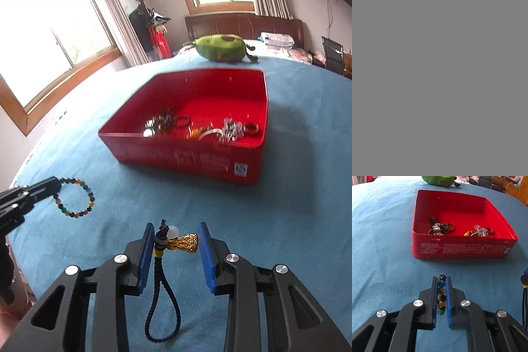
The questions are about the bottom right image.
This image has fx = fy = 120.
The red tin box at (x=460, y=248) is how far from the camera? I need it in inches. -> 9.4in
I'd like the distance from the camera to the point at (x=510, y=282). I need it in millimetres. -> 249mm
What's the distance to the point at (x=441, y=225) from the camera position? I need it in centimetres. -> 28.9cm
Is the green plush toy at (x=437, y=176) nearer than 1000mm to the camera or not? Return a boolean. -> true
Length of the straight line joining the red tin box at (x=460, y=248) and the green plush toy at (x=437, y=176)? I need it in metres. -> 0.488m
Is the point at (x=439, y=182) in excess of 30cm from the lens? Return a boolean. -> true
